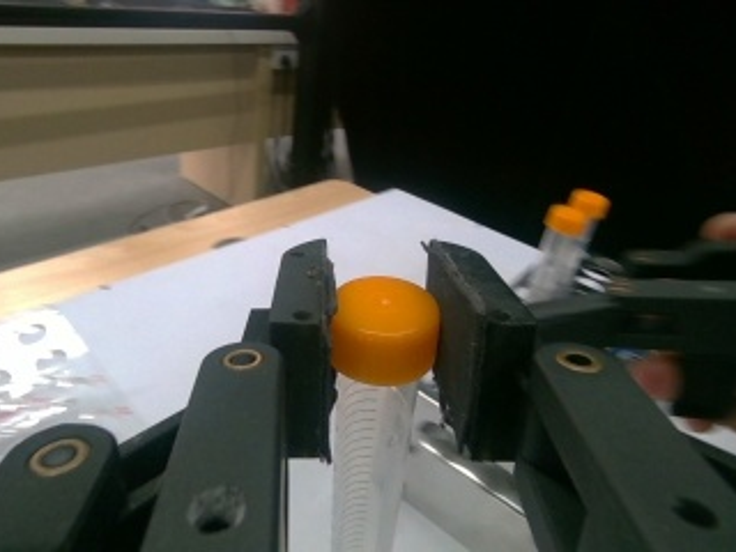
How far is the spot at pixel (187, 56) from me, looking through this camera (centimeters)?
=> 150.4 cm.
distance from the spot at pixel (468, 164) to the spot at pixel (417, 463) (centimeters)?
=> 109.9 cm.
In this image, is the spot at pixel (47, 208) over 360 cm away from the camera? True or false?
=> False.
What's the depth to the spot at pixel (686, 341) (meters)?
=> 0.153 m.
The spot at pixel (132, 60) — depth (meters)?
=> 1.391 m.
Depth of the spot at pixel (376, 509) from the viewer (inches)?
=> 4.1 in.
